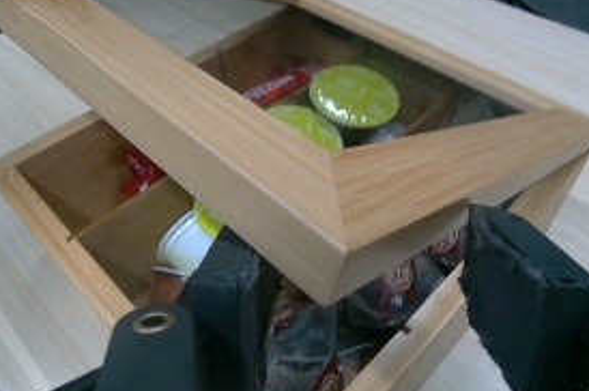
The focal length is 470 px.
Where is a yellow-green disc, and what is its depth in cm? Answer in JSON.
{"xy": [351, 93], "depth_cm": 27.4}
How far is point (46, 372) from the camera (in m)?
0.249
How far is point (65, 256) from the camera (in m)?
0.207
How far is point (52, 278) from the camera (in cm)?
28.6
